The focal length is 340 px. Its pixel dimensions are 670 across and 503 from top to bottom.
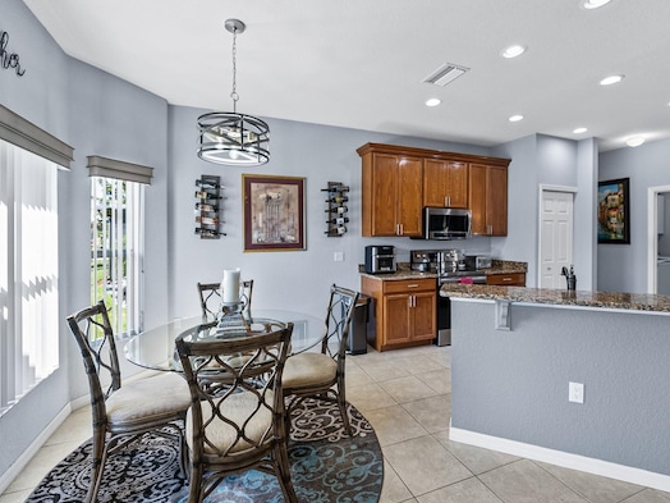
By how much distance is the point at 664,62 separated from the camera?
2.64 m

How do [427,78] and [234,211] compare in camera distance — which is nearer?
[427,78]

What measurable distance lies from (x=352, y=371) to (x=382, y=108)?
2.85 meters

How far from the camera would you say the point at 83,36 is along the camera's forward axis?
2389 mm

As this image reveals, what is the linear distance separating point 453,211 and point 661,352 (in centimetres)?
303

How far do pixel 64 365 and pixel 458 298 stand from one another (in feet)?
9.82

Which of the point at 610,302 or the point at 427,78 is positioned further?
the point at 427,78

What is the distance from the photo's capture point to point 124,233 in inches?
127

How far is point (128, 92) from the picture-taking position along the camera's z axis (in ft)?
10.3

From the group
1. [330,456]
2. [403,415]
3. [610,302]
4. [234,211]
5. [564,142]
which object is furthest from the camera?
[564,142]

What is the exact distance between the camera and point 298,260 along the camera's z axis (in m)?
4.27

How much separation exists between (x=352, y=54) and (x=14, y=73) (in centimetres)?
216

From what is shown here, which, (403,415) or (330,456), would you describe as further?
(403,415)

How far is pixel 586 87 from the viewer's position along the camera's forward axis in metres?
3.13

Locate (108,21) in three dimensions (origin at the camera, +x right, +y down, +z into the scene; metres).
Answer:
(-1.48, -1.51, 2.21)

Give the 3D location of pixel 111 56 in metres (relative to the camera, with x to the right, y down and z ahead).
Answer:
(-1.75, -1.53, 2.67)

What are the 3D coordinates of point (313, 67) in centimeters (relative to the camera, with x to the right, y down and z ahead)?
(-17, -153, 279)

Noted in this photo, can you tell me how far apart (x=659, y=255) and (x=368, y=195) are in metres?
5.62

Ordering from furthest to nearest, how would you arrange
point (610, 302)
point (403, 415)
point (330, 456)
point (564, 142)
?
point (564, 142) > point (403, 415) > point (330, 456) > point (610, 302)

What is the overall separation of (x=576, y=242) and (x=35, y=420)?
20.4 ft

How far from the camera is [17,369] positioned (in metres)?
2.12

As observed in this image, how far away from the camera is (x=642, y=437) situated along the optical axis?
6.25 feet

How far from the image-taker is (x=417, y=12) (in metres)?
2.07
